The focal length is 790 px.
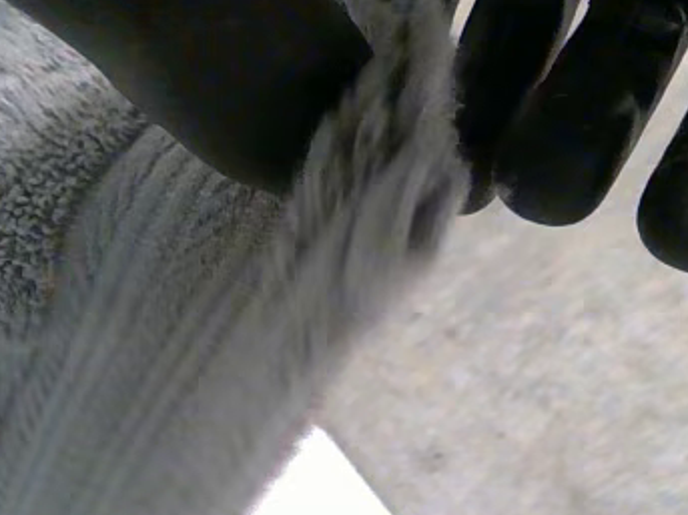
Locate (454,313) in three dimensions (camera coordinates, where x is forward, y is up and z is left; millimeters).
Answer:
(740, -53, -105)

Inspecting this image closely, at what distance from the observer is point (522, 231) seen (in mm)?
709

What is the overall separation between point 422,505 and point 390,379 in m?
0.126

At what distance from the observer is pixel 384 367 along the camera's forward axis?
2.541 feet

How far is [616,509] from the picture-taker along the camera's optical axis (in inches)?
26.43

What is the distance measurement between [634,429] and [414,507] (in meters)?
0.229

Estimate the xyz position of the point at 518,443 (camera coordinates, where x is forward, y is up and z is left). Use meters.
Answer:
(0.712, -0.172, -0.161)

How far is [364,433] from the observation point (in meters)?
0.785

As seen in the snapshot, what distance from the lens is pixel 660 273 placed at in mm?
654

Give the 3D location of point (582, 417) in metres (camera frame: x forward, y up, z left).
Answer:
(0.685, -0.144, -0.214)

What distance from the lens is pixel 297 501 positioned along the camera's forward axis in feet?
2.271

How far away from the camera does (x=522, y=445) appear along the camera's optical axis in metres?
0.711

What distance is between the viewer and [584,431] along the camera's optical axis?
0.684m

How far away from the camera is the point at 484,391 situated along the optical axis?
0.727m
